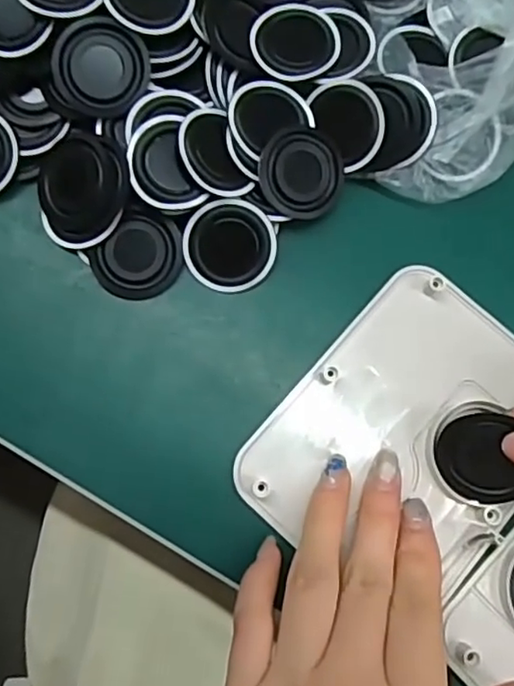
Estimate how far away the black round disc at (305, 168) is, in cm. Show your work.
Edge pixels: (300, 126), (300, 220)
Actual size ~ 4.0 cm
Size in the image = 220 - 126 = 94 px
Focal length ~ 620 px
Distance from the camera = focal length * actual size / size in the image = 620 * 4.0 / 94 = 26.4 cm
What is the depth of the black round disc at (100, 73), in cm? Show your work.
Edge pixels: (100, 16), (100, 118)
Actual size ~ 4.2 cm
Size in the image = 118 - 16 = 102 px
Distance from the camera = focal length * actual size / size in the image = 620 * 4.2 / 102 = 25.5 cm
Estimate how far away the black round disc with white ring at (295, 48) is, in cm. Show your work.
Edge pixels: (249, 43), (340, 43)
Actual size ~ 4.1 cm
Size in the image = 340 - 249 = 91 px
Distance from the camera = focal length * actual size / size in the image = 620 * 4.1 / 91 = 27.9 cm
